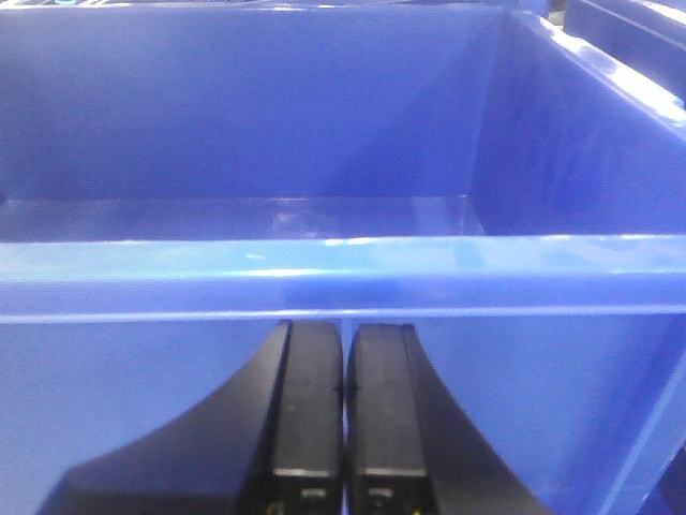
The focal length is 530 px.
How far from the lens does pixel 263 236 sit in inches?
17.49

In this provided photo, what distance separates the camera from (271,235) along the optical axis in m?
0.45

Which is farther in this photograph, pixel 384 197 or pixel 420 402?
pixel 384 197

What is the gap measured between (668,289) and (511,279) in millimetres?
41

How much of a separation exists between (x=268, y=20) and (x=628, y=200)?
289 millimetres

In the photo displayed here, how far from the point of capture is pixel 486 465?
0.07 m

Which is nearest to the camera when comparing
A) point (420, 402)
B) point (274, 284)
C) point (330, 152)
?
point (420, 402)

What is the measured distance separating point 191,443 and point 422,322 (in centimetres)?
8.3

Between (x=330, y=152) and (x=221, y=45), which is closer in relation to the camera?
(x=221, y=45)

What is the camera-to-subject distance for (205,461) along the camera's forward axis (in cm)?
6.8

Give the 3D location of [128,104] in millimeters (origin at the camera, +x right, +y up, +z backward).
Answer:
(-166, 106, -437)

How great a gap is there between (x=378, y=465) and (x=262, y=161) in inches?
16.11

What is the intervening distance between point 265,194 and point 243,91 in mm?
95

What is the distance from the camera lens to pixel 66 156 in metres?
0.46

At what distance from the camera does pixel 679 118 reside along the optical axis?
0.21 m

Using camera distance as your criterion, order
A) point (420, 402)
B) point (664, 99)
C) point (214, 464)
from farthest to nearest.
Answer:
point (664, 99) > point (420, 402) > point (214, 464)

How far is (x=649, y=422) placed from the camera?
18.0 cm

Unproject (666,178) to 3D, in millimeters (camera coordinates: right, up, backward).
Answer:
(132, 22, -210)

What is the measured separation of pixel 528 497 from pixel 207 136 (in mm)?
424

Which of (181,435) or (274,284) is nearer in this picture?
(181,435)

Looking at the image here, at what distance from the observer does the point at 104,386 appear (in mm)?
160

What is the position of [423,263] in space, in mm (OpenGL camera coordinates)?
(23, -7, -132)

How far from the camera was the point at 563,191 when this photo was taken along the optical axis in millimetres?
300
